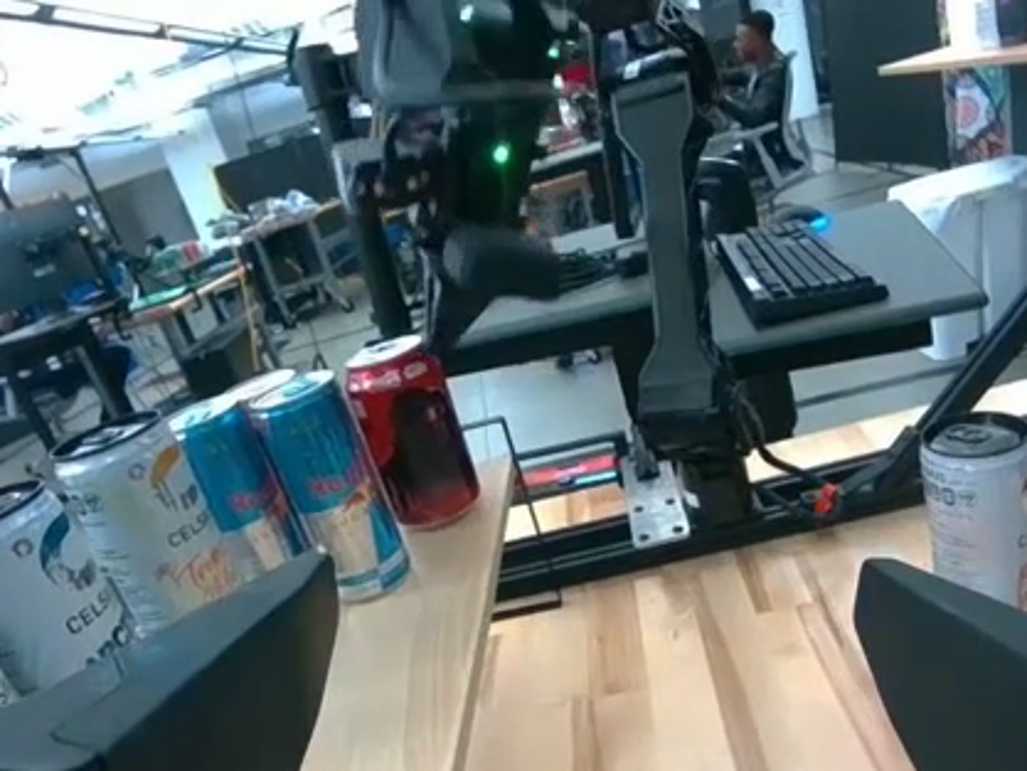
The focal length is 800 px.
[request] Sliding the silver-and-blue Red Bull can at (309, 429) straight sideways in the image until it meets the Arctic Vibe can at (976, 454), which direction would it travel: left or right?
[reply] Right
[request] Does the silver-and-blue Red Bull can at (309, 429) fall inside the left half of the frame?
[reply] Yes
[request] If the goal is to get the Arctic Vibe can at (976, 454) nearer the photo's vertical midline, should I tap its left or right side?
[reply] Right
